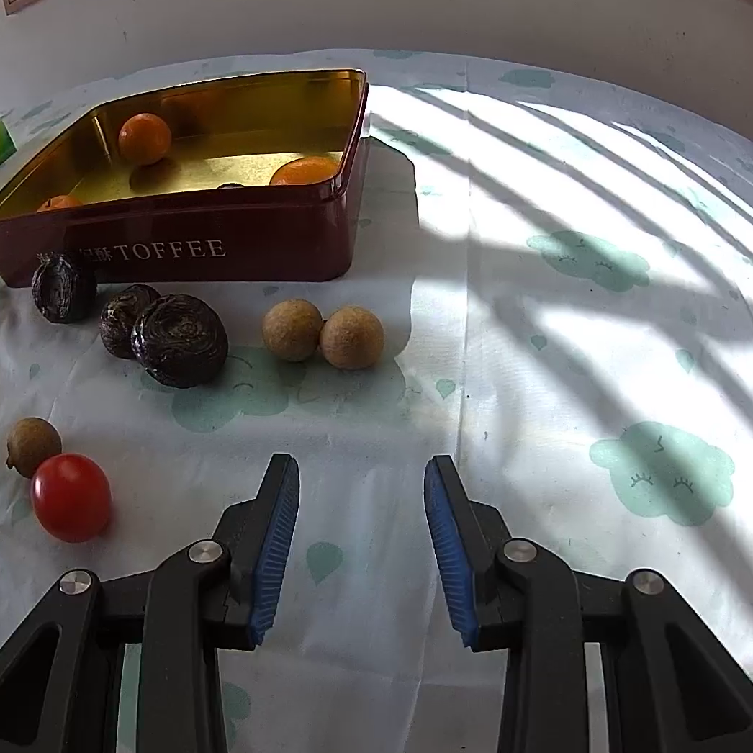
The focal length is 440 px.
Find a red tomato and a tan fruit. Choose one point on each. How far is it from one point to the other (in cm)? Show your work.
Red tomato: at (68, 484), depth ≈ 11.8 cm
Tan fruit: at (353, 331), depth ≈ 15.9 cm
Offset in the image plane ≈ 10.5 cm
Depth offset = 15.9 - 11.8 = 4.1 cm
Straight-line distance = sqrt(offset in the image plane^2 + depth offset^2) = sqrt(10.5^2 + 4.1^2) = 11.3 cm
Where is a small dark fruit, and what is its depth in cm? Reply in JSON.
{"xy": [65, 289], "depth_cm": 18.0}
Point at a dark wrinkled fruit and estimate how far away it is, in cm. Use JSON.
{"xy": [176, 337], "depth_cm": 15.7}
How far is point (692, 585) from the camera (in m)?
0.108
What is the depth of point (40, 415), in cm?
16.1
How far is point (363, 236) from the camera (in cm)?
22.5
